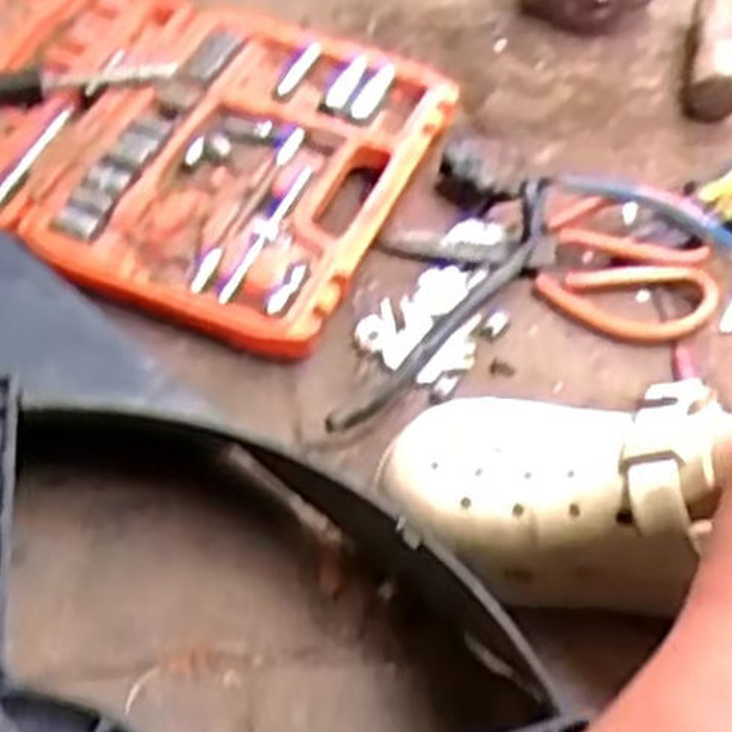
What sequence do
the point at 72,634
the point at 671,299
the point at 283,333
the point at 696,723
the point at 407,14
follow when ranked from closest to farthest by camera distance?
the point at 696,723 → the point at 72,634 → the point at 283,333 → the point at 671,299 → the point at 407,14

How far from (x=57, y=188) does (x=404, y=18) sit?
32.6 centimetres

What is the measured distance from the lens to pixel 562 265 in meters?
0.713

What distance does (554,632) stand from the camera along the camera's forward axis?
568 millimetres

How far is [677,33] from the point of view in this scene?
0.902m

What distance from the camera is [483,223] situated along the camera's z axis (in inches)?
28.65

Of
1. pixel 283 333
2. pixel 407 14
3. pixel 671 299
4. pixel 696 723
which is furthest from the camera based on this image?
pixel 407 14

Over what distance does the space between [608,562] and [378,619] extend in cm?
11.5

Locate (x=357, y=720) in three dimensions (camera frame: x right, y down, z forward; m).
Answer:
(-0.004, 0.165, 0.533)

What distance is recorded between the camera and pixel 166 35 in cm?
79.8

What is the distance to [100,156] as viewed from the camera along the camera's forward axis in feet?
2.345

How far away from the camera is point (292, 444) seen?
62.2 cm

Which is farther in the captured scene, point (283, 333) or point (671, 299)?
point (671, 299)

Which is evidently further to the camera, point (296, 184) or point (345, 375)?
point (296, 184)

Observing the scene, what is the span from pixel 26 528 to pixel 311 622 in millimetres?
153

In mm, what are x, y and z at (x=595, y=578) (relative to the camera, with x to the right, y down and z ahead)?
(108, 101, 549)

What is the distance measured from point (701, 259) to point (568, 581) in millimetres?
262

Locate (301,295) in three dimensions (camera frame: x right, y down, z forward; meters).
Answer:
(-0.037, -0.040, 0.651)

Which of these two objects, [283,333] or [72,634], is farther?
[283,333]

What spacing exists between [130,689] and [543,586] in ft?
0.666

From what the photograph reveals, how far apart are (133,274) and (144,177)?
0.252 ft

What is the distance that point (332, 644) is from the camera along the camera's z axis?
556 mm

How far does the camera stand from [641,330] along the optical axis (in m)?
0.692
